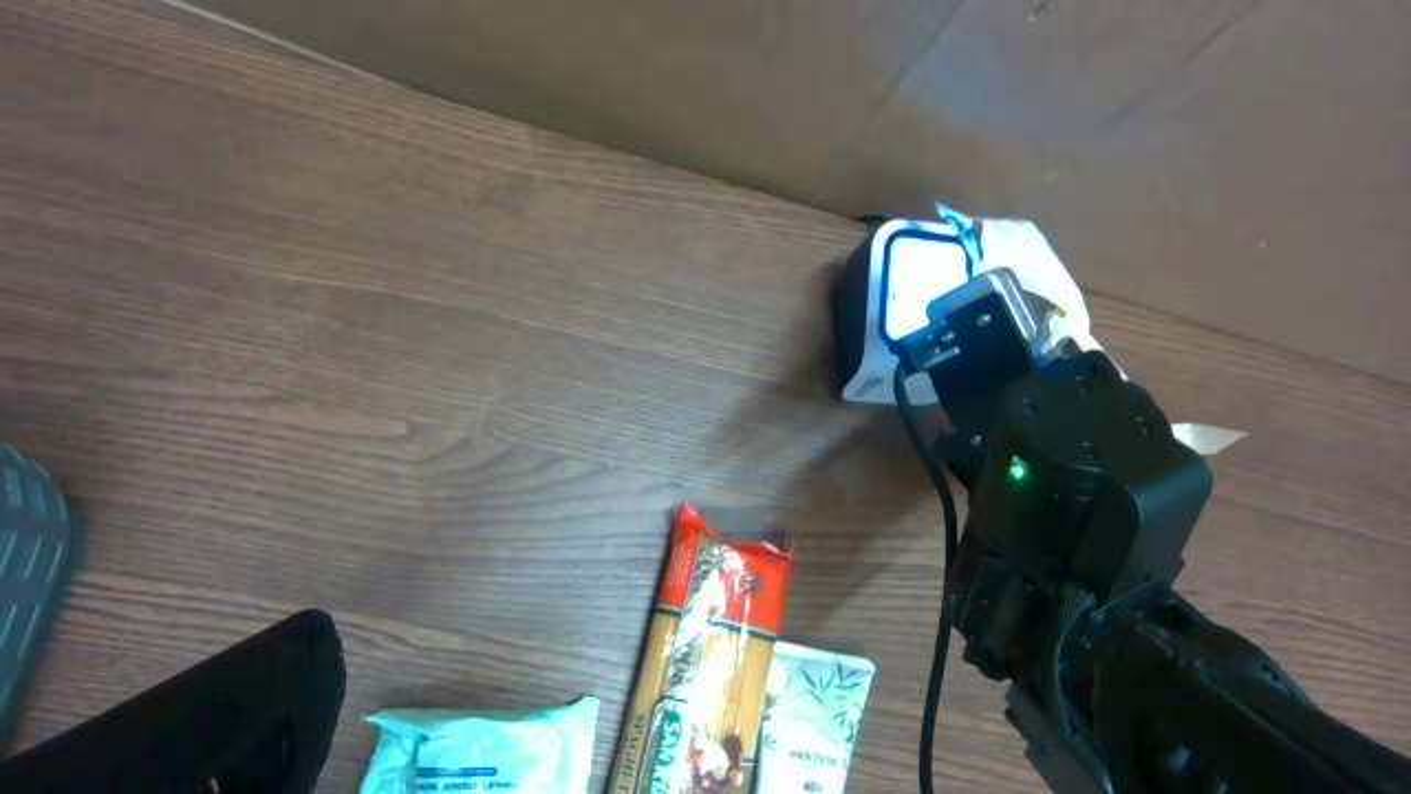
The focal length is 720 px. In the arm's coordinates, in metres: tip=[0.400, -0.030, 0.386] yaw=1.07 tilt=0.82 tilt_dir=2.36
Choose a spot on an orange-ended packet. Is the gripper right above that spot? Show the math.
Orange-ended packet: pixel (688, 742)
Going straight down, the gripper lands at: (533, 639)
Gap right in the picture ≈ 0.095 m
Gap up in the picture ≈ -0.059 m
Picture right, in the arm's axes = (cos(yaw), sin(yaw)) = (cos(1.07), sin(1.07)) = (0.480, 0.877)
Picture up, in the arm's axes = (-sin(yaw), cos(yaw)) = (-0.877, 0.480)
Move = gap right × picture right + gap up × picture up = 0.095 × (0.480, 0.877) + (-0.059) × (-0.877, 0.480) = (0.097, 0.055) m
Target = tip + move = (0.400, -0.030) + (0.097, 0.055) = (0.497, 0.025) m
Length of the move = √(0.097² + 0.055²) = 0.112 m
Lined up (within 0.02 m)? 0.112 ≥ 0.02, so no
